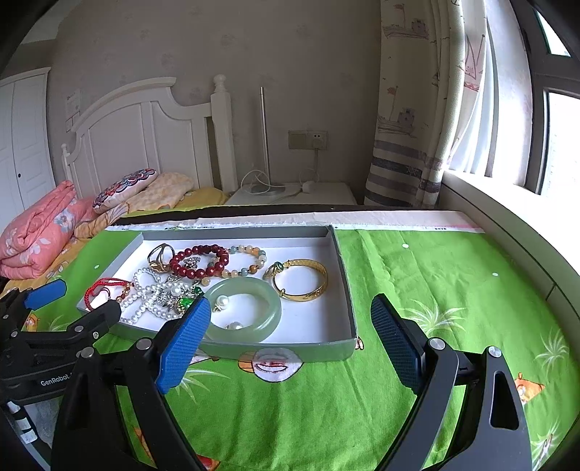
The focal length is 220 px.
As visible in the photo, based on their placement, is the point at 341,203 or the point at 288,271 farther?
the point at 341,203

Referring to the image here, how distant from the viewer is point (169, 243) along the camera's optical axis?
0.296 meters

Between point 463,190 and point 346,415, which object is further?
point 463,190

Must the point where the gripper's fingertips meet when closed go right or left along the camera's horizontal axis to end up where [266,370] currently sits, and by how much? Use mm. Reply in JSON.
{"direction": "left", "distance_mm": 21}

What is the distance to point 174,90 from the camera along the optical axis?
81.5 cm

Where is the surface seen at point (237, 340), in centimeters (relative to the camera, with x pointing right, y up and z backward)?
(-4.2, -7.9, -15.8)

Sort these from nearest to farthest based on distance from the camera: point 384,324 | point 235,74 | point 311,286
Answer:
point 384,324
point 311,286
point 235,74

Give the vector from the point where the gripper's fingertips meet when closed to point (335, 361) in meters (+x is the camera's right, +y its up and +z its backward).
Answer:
(0.033, -0.058, -0.024)

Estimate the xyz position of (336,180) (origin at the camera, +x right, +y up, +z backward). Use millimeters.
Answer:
(208, 278, -1013)

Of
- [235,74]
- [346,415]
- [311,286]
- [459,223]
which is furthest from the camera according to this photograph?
[235,74]

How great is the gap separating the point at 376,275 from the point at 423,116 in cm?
59.3

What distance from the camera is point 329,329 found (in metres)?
0.180

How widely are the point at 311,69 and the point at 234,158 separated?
548 millimetres

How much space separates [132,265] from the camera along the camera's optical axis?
0.845 ft

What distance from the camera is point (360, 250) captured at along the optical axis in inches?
11.09

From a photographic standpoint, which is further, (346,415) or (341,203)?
(341,203)

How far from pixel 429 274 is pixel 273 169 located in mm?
895

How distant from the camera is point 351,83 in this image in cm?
77.5

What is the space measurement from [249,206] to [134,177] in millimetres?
761

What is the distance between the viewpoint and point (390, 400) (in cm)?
11.8

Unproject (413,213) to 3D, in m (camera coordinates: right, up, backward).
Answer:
(0.231, 0.050, -0.379)

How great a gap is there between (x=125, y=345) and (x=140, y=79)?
4.373ft

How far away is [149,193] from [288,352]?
93.8 centimetres

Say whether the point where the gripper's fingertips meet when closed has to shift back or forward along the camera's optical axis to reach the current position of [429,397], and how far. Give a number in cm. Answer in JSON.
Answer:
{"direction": "back", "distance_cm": 8.7}

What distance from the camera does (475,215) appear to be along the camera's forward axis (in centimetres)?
34.9

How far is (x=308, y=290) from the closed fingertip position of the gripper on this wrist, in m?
0.097

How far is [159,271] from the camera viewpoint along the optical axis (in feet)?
0.808
